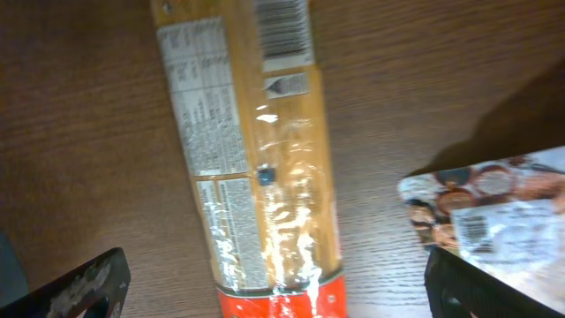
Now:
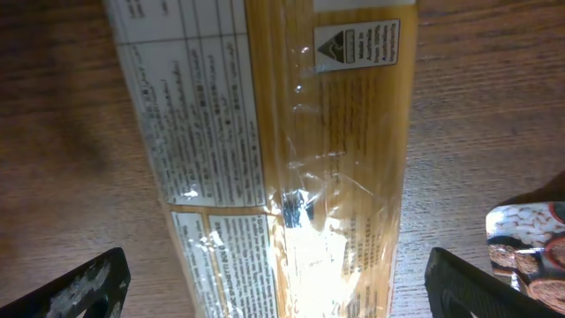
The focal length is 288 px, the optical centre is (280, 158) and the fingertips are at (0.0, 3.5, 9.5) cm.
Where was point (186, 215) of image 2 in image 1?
[205, 182]
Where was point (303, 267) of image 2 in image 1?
[273, 212]
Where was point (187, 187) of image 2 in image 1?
[205, 164]
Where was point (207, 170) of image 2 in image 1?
[216, 153]
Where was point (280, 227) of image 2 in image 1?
[257, 185]
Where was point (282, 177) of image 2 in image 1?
[256, 155]
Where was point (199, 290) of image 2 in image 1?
[212, 234]
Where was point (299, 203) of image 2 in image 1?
[267, 170]
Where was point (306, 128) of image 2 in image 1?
[266, 128]
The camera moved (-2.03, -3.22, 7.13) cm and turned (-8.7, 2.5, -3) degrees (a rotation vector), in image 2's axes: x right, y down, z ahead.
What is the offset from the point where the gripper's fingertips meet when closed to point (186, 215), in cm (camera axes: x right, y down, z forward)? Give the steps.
In image 1: (205, 182)
Lens distortion: small
With the camera's turn undone = (205, 182) rotated by (8.7, -2.5, 3) degrees = (191, 134)
Shift in y = 134 - 215 = -81 px
Pixels from centre = 134 - 158 = -24 px
Depth = (focal length * move down - pixels from centre * move ahead) / shift = (288 * (-3.22) - (-24) * 7.13) / (-81) = (-927.36 - (-171.12)) / (-81) = -756.24 / (-81) = 9.3 cm
Right of the camera = (x - centre x) * depth / focal length = (186 - 280) * 9.3 / 288 = -3.0 cm
Down from the camera = (y - centre y) * depth / focal length = (215 - 158) * 9.3 / 288 = 1.8 cm
Offset = (right, down, depth) - fingertips = (-3.0, 1.8, 9.3) - (0.0, 3.5, 9.5) = (-3.0, -1.7, -0.2) cm
Would closing now pinch that exact spot? maybe
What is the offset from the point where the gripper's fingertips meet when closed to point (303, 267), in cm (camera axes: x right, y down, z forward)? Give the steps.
In image 1: (273, 212)
Lens distortion: small
With the camera's turn undone = (273, 212) rotated by (8.7, -2.5, 3) degrees = (259, 167)
Shift in y = 167 - 267 = -100 px
Pixels from centre = 167 - 158 = 9 px
Depth = (focal length * move down - pixels from centre * move ahead) / shift = (288 * (-3.22) - 9 * 7.13) / (-100) = (-927.36 - 64.17) / (-100) = -991.53 / (-100) = 9.9 cm
Right of the camera = (x - centre x) * depth / focal length = (303 - 280) * 9.9 / 288 = 0.8 cm
Down from the camera = (y - centre y) * depth / focal length = (267 - 158) * 9.9 / 288 = 3.7 cm
Offset = (right, down, depth) - fingertips = (0.8, 3.7, 9.9) - (0.0, 3.5, 9.5) = (0.8, 0.2, 0.4) cm
Would closing now pinch that exact spot? yes
